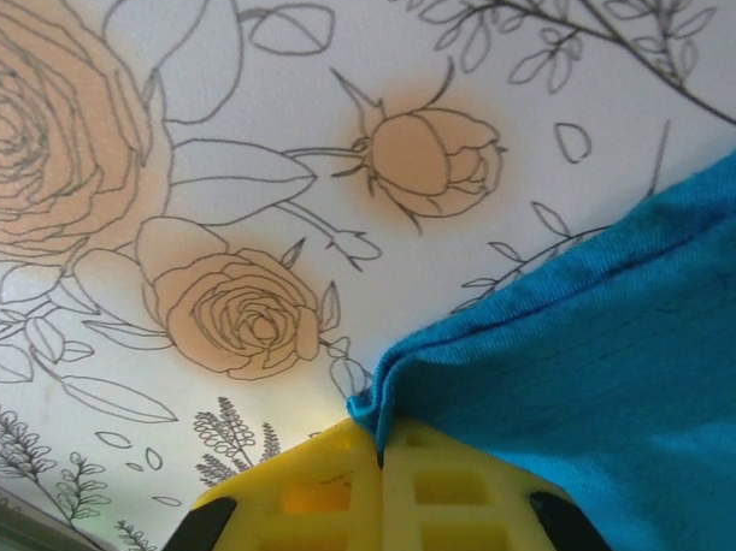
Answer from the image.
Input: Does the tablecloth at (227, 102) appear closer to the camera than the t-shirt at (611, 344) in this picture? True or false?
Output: True
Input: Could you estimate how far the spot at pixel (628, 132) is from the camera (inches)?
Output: Approximately 2.5 inches
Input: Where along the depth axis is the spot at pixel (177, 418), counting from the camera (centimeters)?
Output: Approximately 8.8 centimeters
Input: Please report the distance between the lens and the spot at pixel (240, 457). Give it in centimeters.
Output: Approximately 9.5 centimeters
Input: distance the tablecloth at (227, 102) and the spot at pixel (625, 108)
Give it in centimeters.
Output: Approximately 5.3 centimeters
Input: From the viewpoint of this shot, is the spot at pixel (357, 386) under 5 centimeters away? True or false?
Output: False
